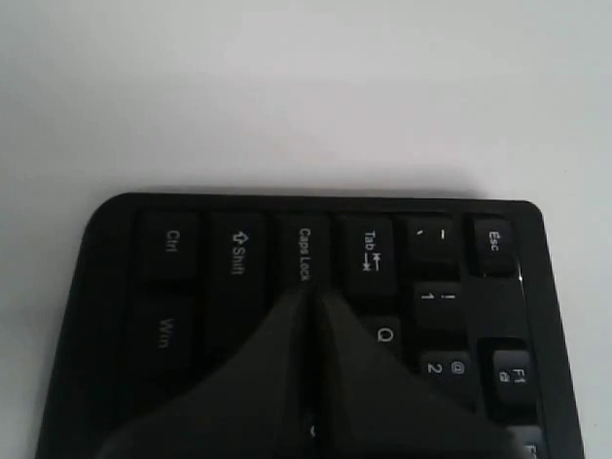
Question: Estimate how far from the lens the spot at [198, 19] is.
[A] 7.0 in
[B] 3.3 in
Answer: [A] 7.0 in

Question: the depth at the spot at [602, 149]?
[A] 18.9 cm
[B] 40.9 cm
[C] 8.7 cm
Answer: [A] 18.9 cm

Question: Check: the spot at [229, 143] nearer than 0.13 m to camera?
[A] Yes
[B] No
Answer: [B] No

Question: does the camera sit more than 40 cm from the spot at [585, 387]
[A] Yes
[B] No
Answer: [B] No

